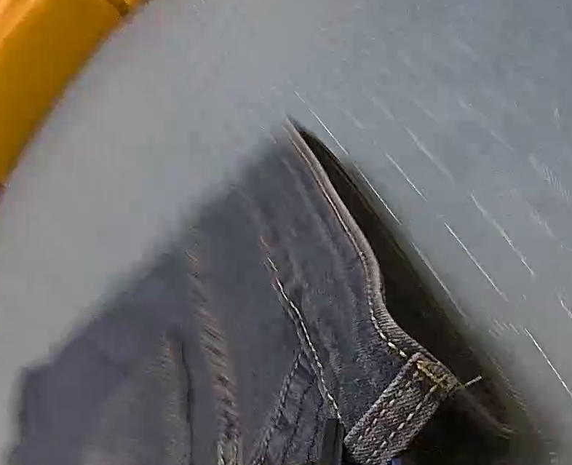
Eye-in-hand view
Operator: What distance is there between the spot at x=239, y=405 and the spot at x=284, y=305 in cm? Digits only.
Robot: 5.2
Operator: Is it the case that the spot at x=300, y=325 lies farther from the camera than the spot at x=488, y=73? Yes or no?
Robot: No.
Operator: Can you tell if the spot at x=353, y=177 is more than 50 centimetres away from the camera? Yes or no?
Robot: No.
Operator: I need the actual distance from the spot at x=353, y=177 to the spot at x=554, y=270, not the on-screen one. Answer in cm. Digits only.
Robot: 13.8
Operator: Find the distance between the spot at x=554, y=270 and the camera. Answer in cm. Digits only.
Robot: 16.9
